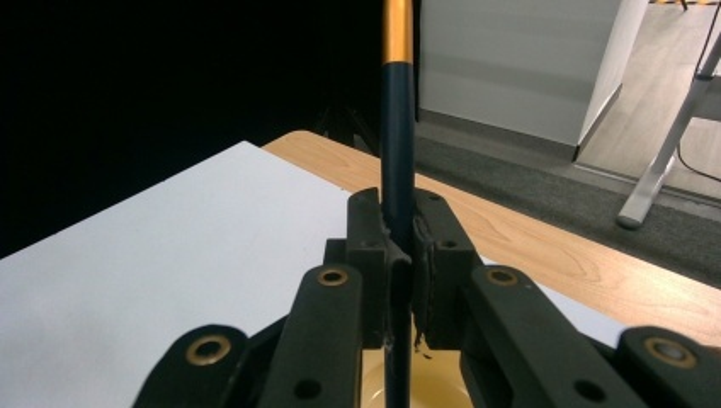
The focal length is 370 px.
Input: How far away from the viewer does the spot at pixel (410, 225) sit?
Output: 9.1 cm
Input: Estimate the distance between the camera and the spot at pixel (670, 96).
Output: 194.5 cm
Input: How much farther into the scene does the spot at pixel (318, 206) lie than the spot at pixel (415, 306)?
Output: 31.4 cm
